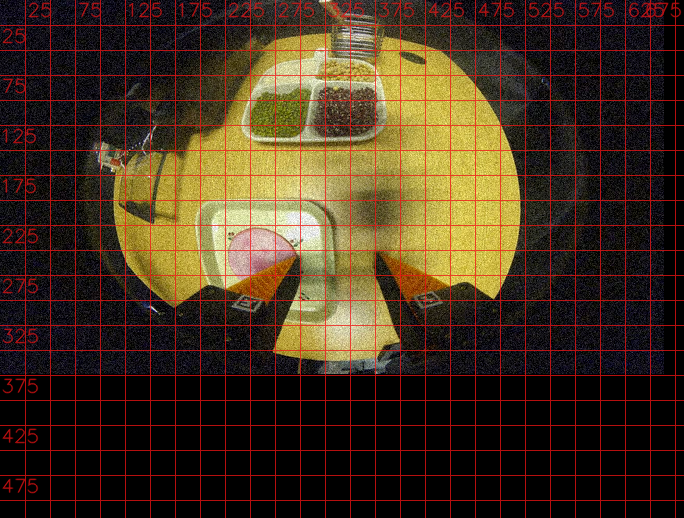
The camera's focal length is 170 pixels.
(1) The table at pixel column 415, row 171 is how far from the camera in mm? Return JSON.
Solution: {"result_mm": 153}
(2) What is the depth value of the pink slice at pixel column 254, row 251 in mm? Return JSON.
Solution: {"result_mm": 138}
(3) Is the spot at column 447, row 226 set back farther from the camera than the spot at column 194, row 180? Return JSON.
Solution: {"result": false}
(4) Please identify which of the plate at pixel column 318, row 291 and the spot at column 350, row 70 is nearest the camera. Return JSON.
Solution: {"result": "plate at pixel column 318, row 291"}
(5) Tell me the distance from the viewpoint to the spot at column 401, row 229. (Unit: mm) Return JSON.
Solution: {"result_mm": 145}
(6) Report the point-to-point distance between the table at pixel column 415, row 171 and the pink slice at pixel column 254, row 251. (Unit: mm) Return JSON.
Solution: {"result_mm": 182}
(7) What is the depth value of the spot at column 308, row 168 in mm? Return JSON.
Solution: {"result_mm": 158}
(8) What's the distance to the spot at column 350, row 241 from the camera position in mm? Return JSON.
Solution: {"result_mm": 146}
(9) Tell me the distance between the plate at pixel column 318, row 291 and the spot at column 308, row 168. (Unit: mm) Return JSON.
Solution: {"result_mm": 140}
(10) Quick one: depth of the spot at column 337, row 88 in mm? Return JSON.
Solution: {"result_mm": 153}
